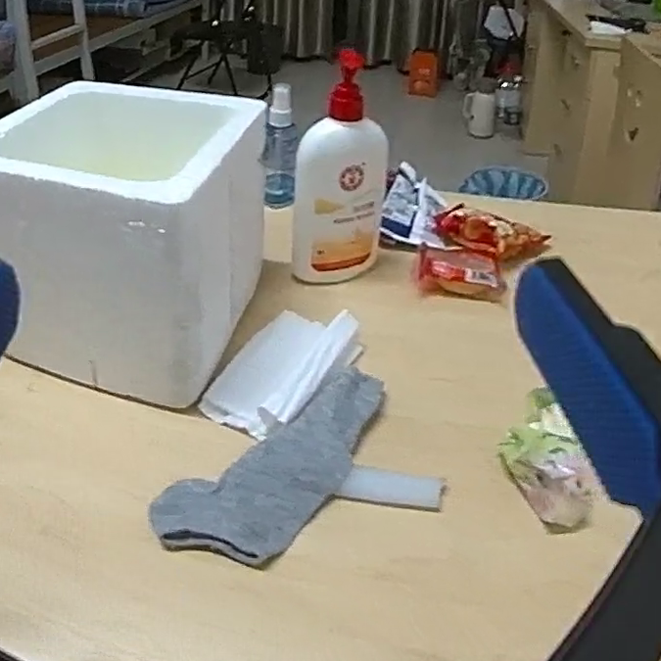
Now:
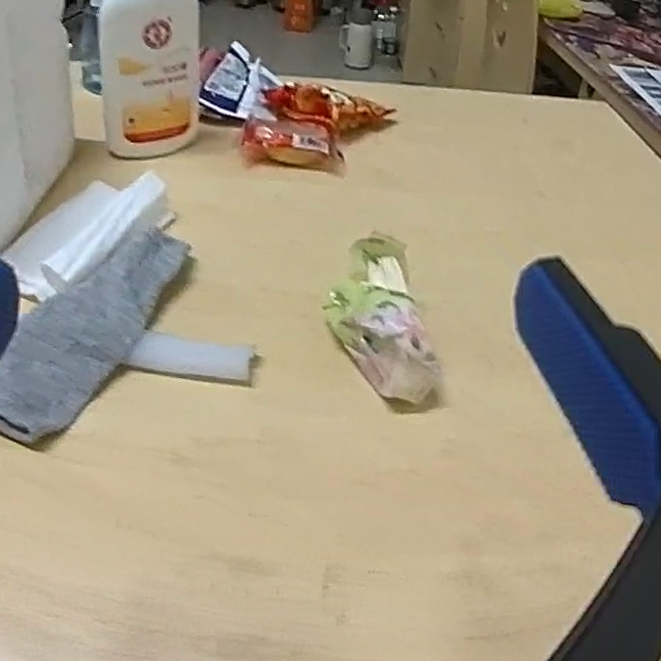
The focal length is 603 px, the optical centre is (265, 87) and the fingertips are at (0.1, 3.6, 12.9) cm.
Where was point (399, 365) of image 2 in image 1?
[562, 498]
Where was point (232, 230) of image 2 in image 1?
[414, 363]
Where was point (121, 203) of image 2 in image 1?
[323, 344]
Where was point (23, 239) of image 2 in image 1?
[229, 372]
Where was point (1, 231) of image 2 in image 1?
[210, 366]
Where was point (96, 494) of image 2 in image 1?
[311, 605]
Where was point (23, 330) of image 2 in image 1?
[246, 468]
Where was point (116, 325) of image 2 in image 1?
[329, 463]
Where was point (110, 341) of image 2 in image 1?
[324, 476]
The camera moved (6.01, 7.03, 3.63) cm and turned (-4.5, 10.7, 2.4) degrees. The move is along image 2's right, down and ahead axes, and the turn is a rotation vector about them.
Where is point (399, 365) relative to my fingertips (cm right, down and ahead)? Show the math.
Same point in image 1: (562, 498)
Lens distortion: too large to triangulate
Depth: about 23.8 cm
Right of the camera: about 5.8 cm
Down from the camera: about 12.1 cm
Offset = (right, down, depth) - fingertips = (5.8, 12.1, 23.8) - (0.1, 3.6, 12.9) = (5.7, 8.5, 10.9) cm
Between the fingers? no
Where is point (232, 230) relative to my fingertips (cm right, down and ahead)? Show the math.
Same point in image 1: (414, 363)
Lens distortion: too large to triangulate
Depth: about 37.7 cm
Right of the camera: about -2.1 cm
Down from the camera: about 9.1 cm
Offset = (right, down, depth) - fingertips = (-2.1, 9.1, 37.7) - (0.1, 3.6, 12.9) = (-2.2, 5.5, 24.8) cm
Between the fingers? no
